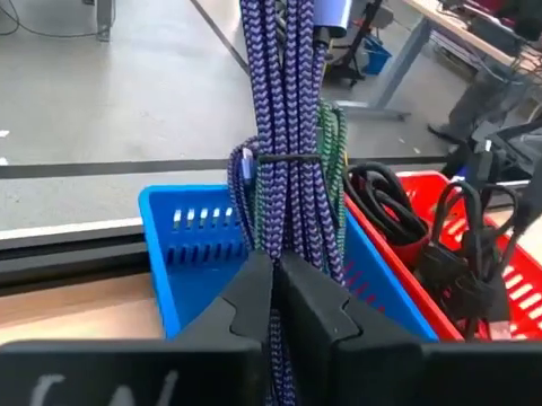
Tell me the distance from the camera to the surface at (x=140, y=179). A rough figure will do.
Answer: 1.5 m
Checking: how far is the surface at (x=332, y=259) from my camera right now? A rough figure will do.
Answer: 0.1 m
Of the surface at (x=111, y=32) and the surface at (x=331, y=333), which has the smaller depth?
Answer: The surface at (x=331, y=333)
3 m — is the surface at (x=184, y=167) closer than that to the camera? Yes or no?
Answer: Yes
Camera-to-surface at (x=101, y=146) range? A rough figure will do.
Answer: 1.5 m
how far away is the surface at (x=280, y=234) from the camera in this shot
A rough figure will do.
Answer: 0.1 m
